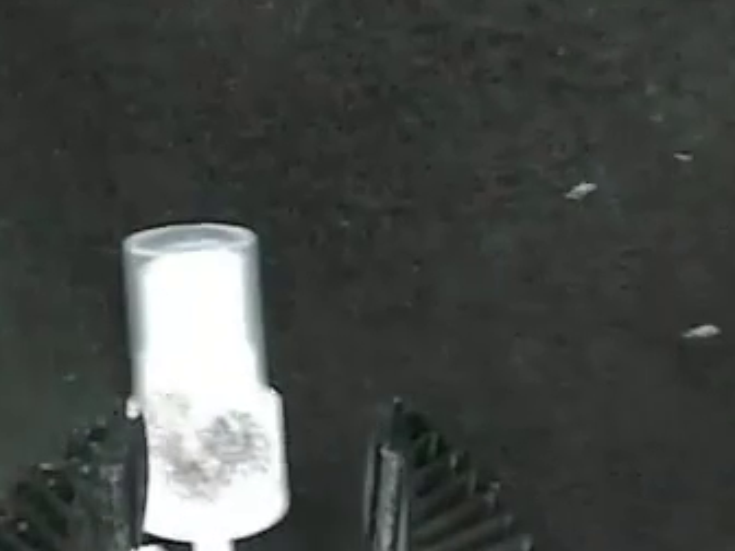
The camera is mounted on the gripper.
| depth reading for the spot at (130,447) (centimeters) | 12.2 |
| the spot at (427,219) z-depth (centimeters) | 14.9 |
| the spot at (707,119) z distance from camera (centimeters) | 14.9 |
| distance from camera to the spot at (353,232) (centimeters) | 14.8 |
